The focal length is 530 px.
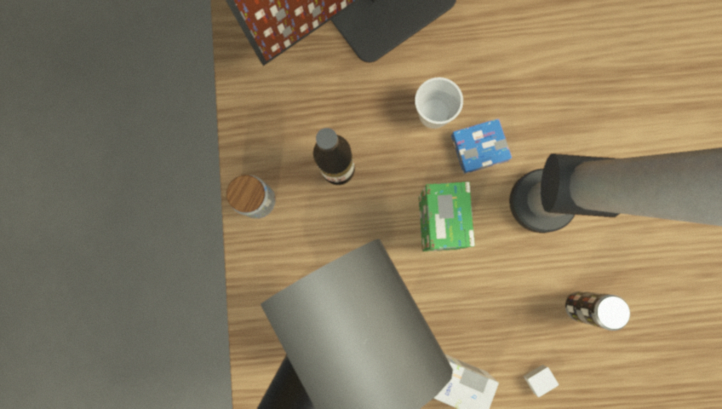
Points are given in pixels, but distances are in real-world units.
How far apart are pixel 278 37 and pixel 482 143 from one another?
389 mm

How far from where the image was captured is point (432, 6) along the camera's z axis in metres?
0.986

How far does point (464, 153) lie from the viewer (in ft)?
3.059

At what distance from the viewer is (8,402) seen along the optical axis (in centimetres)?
161.1

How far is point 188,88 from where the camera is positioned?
171.2 cm

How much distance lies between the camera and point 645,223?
3.076 feet

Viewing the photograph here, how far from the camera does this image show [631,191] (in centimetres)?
53.7

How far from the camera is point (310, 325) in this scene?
0.338 meters

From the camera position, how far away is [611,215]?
2.419 feet

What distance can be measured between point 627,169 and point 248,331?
2.178 feet

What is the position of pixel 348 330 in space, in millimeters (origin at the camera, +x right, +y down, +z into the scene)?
(-8, 79, 334)

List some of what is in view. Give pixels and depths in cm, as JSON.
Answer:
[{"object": "box", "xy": [481, 146], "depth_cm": 93.3}, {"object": "bottle", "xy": [334, 157], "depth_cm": 78.8}, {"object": "jar", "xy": [250, 196], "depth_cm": 86.7}, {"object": "block", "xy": [541, 380], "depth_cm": 88.5}]

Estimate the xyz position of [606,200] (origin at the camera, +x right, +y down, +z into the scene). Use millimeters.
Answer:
(280, -4, 605)

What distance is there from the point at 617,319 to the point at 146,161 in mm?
1425

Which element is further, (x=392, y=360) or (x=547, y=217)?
(x=547, y=217)

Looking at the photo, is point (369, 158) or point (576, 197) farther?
point (369, 158)

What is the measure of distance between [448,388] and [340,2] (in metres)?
0.646

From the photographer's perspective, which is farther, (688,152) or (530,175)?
(530,175)
